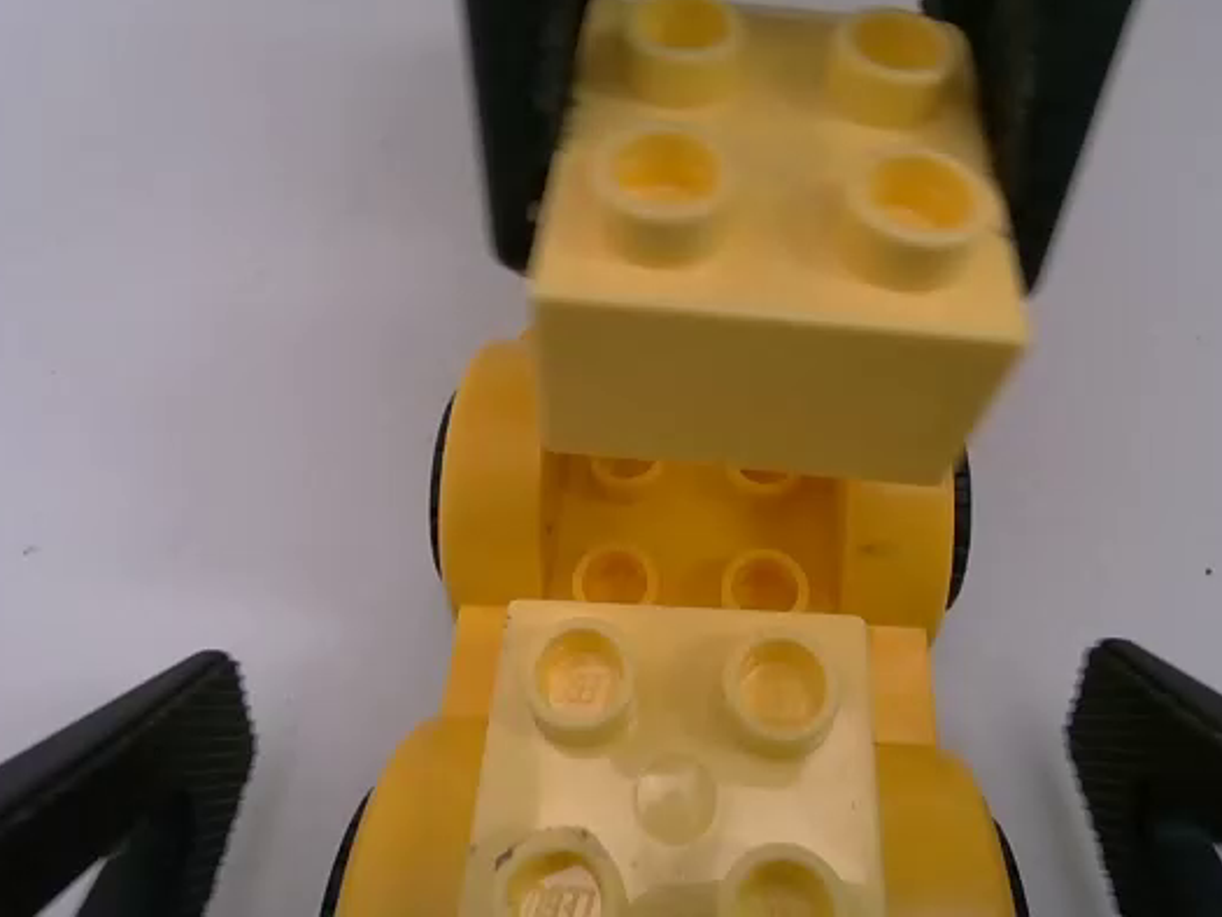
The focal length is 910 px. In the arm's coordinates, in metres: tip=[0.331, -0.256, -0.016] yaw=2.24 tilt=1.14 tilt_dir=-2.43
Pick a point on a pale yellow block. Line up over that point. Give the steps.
Pale yellow block: pixel (678, 734)
Spot straight below the gripper: (662, 696)
Gap right in the image ≈ 0.003 m
Gap up in the image ≈ -0.009 m
Image right, in the arm's axes = (cos(yaw), sin(yaw)) = (cos(2.24), sin(2.24)) = (-0.620, 0.784)
Image up, in the arm's axes = (-sin(yaw), cos(yaw)) = (-0.784, -0.620)
Move = gap right · image right + gap up · image up = 0.003 · (-0.620, 0.784) + (-0.009) · (-0.784, -0.620) = (0.005, 0.008) m
Target = tip + move = (0.331, -0.256) + (0.005, 0.008) = (0.336, -0.248) m
Length of the move = √(0.005² + 0.008²) = 0.009 m
Lined up to begin with (within 0.02 m)? 0.009 < 0.02, so yes
